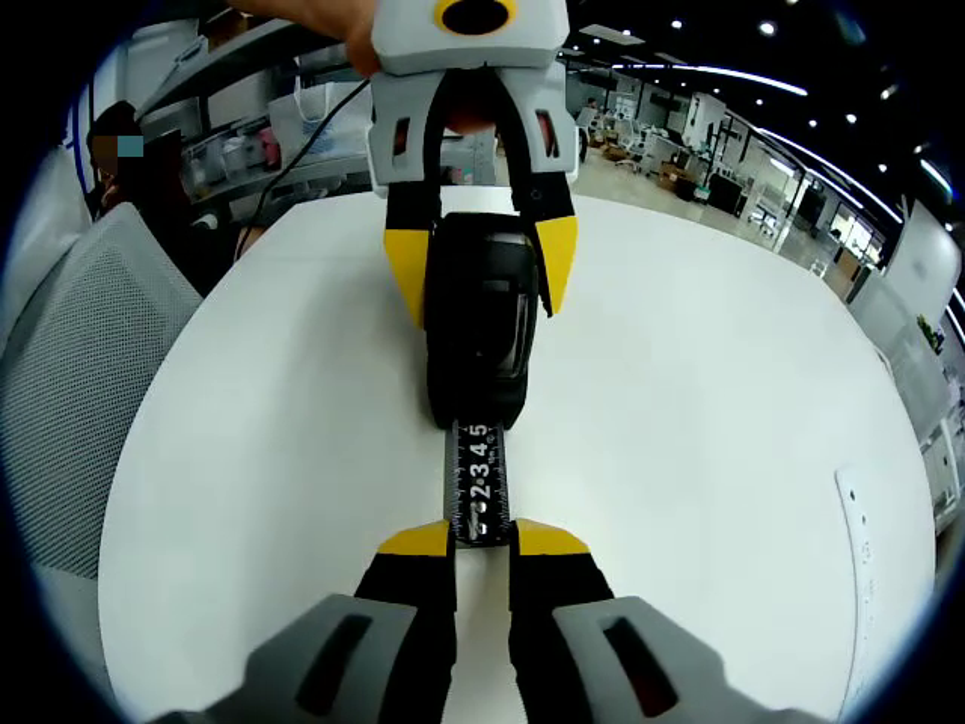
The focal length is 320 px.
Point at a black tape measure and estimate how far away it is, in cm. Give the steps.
Location: (480, 493)
Endpoints: (451, 484), (505, 484)
Span in pixels = 505 - 451 = 54 px
Real span ≈ 2.2 cm
Distance = focal length · real span / span in pixels = 320 · 2.2 / 54 = 13.0 cm
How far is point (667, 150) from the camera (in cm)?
325.7
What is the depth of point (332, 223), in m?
0.308
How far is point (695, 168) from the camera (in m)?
3.045
